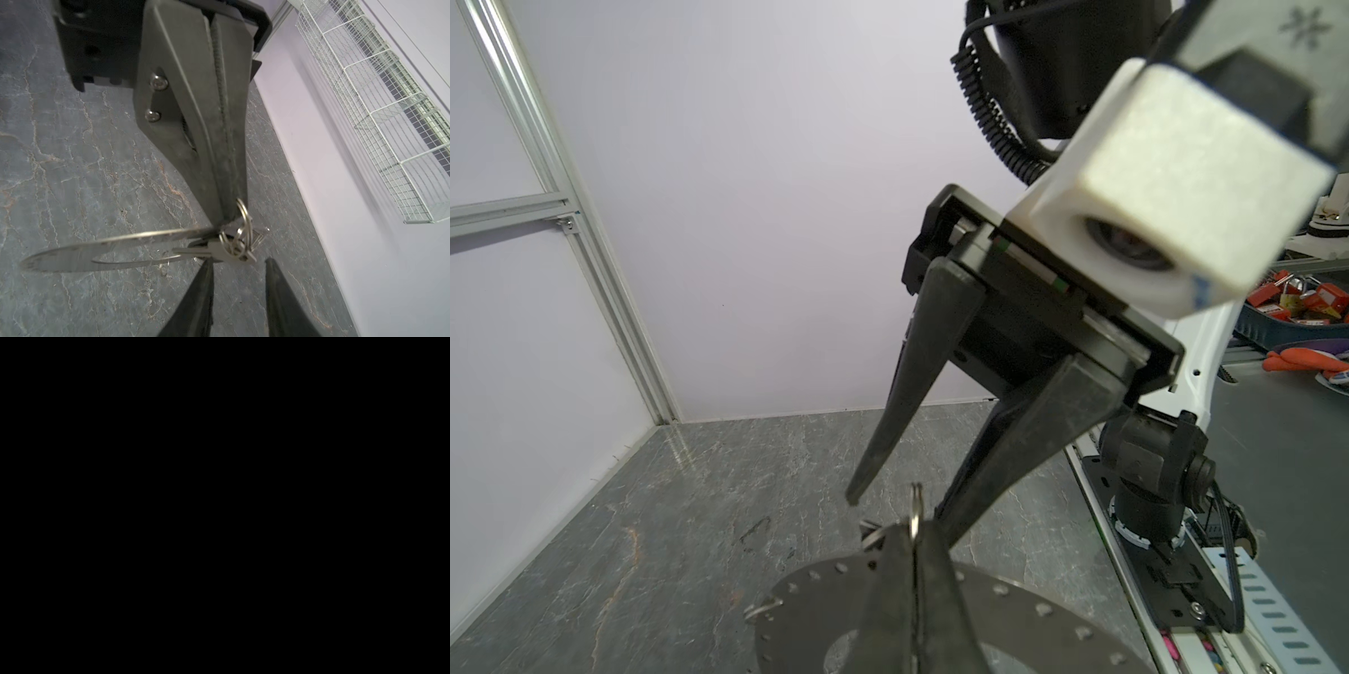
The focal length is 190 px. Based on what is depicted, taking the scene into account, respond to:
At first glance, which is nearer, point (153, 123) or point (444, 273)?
point (153, 123)

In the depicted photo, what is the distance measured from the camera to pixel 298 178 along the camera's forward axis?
66.9 cm

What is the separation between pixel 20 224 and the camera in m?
0.273

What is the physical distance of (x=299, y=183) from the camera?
0.663 m

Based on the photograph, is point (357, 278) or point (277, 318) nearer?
point (277, 318)

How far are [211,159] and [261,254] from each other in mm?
439

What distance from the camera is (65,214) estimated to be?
0.984ft

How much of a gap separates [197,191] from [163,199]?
31.8cm

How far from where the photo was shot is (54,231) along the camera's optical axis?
286 mm

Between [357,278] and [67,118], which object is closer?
[67,118]

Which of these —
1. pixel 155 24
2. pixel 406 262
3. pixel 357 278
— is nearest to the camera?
pixel 155 24

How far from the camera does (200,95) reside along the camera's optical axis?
71 millimetres

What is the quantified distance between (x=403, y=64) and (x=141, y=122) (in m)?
0.613

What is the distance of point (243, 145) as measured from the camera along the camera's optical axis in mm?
80

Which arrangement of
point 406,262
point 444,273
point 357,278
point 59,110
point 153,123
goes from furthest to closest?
point 357,278 → point 406,262 → point 444,273 → point 59,110 → point 153,123

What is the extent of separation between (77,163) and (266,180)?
44.3cm

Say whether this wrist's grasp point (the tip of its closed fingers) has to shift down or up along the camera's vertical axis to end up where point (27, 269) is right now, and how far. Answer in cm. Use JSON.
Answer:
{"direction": "down", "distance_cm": 6.6}

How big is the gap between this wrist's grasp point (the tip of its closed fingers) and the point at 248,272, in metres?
0.363

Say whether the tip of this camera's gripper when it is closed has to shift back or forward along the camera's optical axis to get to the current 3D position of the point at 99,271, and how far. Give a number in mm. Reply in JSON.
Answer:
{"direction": "forward", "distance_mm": 198}

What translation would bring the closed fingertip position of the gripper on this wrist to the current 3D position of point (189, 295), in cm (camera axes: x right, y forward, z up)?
(-1.9, -2.3, 0.3)

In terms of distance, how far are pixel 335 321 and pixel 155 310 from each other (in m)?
0.473

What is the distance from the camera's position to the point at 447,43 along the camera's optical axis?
363 mm

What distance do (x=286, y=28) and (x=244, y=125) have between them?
0.837m

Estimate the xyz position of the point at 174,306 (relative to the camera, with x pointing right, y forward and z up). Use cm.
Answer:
(-1.7, 6.8, -4.4)

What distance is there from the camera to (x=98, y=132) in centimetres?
37.3

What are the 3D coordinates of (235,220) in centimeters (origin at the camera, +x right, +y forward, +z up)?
(0.5, 8.0, -2.1)

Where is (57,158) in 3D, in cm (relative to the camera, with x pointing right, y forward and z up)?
(-26.5, 32.4, 1.6)
